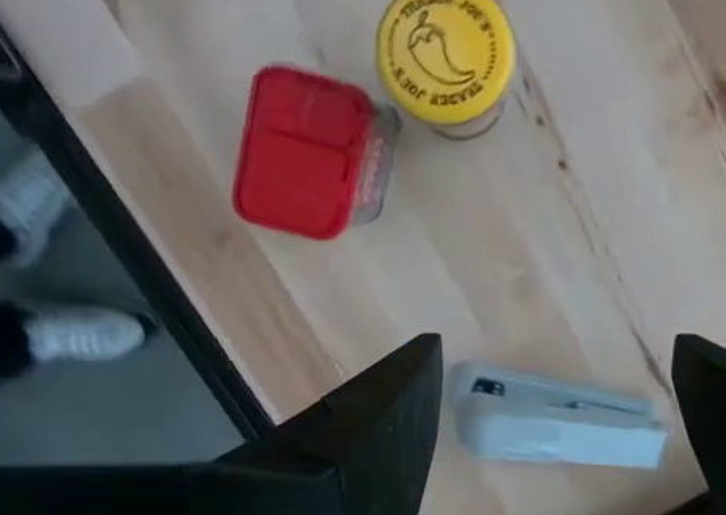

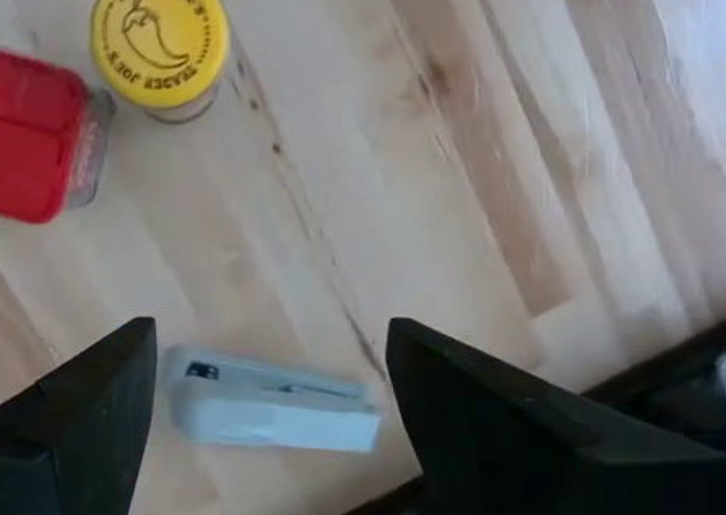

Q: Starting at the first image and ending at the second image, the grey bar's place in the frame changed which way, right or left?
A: left
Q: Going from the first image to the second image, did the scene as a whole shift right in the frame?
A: no
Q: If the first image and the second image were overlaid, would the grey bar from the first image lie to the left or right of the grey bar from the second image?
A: right
